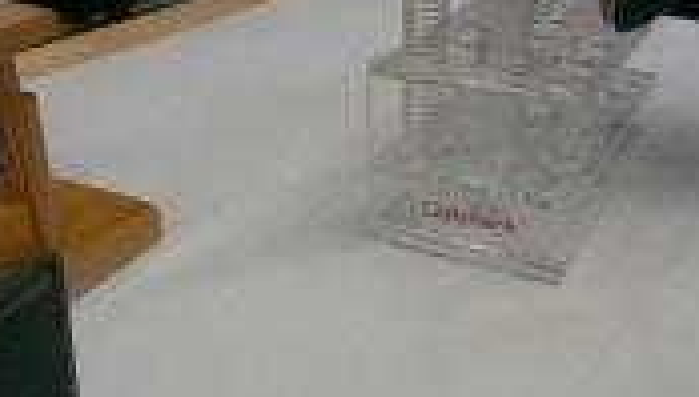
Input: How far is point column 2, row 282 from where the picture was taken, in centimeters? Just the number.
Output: 8.0
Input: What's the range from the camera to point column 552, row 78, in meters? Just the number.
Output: 0.308
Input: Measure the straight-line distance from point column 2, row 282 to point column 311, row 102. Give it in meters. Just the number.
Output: 0.401
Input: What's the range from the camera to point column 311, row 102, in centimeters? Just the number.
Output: 47.7
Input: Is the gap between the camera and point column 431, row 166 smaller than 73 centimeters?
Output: yes
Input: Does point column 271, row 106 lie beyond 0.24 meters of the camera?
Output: yes
